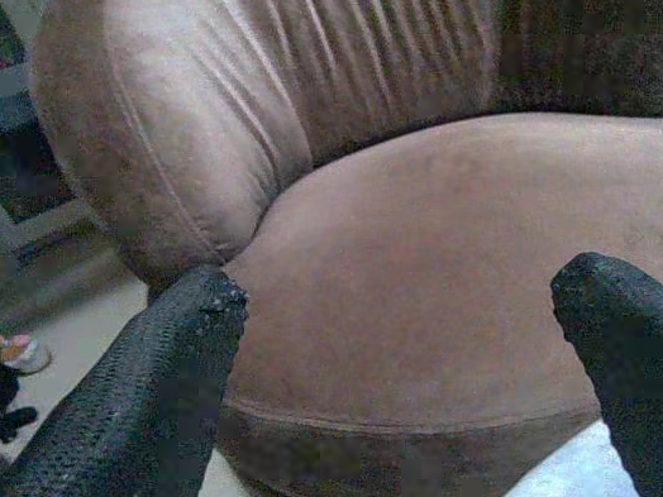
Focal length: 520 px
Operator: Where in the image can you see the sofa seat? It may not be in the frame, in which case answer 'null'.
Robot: (438, 269)
